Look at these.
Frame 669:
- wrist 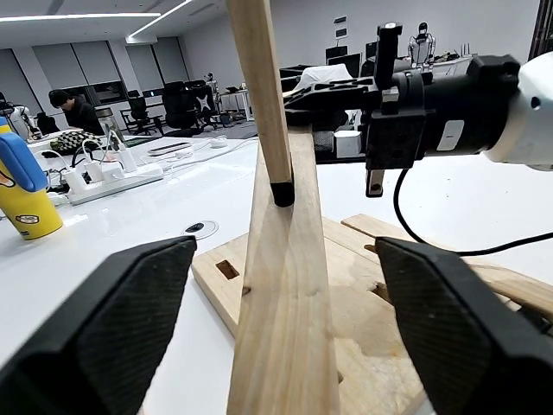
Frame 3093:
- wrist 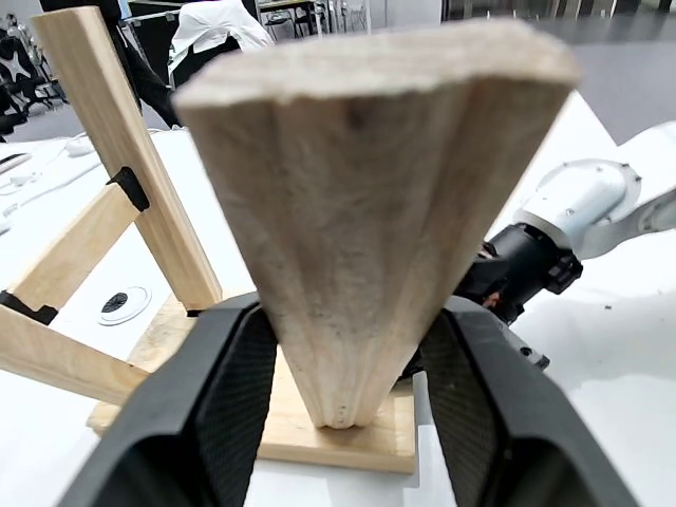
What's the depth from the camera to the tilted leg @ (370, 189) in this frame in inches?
Around 2 inches

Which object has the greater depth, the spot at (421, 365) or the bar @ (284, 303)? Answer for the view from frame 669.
The bar @ (284, 303)

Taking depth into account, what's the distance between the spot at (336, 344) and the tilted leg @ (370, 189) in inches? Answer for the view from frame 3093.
Around 2 inches

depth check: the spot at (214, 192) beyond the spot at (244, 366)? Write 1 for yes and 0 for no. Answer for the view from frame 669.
1

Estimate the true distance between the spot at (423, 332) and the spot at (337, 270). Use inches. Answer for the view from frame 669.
Around 7 inches

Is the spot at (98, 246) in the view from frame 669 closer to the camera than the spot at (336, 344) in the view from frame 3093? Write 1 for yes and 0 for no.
0

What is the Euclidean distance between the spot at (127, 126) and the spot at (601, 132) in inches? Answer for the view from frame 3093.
Around 23 inches

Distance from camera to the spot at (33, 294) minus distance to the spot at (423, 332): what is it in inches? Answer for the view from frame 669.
Around 10 inches

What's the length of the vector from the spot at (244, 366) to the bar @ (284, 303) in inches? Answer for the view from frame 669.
Around 1 inch

